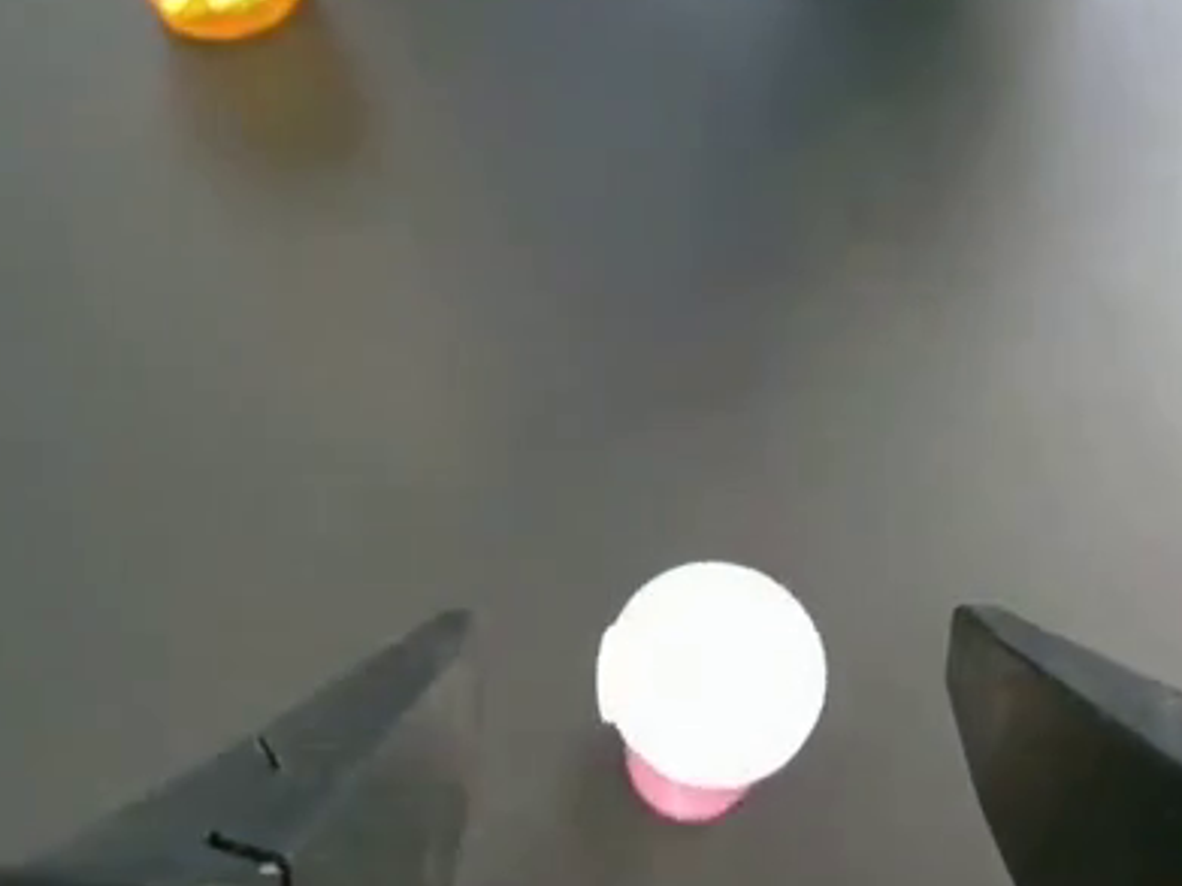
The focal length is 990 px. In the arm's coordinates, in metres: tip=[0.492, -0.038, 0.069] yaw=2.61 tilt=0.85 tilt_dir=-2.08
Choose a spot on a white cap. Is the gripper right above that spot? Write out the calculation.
White cap: pixel (714, 681)
Going straight down, the gripper lands at: (739, 684)
Error right in the image ≈ -0.002 m
Error up in the image ≈ 0.000 m
Image right, in the arm's axes = (cos(yaw), sin(yaw)) = (cos(2.61), sin(2.61)) = (-0.862, 0.507)
Image up, in the arm's axes = (-sin(yaw), cos(yaw)) = (-0.507, -0.862)
Move = error right * image right + error up * image up = -0.002 * (-0.862, 0.507) + 0.000 * (-0.507, -0.862) = (0.002, -0.001) m
Goal = tip + move = (0.492, -0.038) + (0.002, -0.001) = (0.494, -0.039) m
Length of the move = sqrt(0.002^2 + (-0.001)^2) = 0.002 m
Lined up (within 0.02 m)? 0.002 < 0.02, so yes
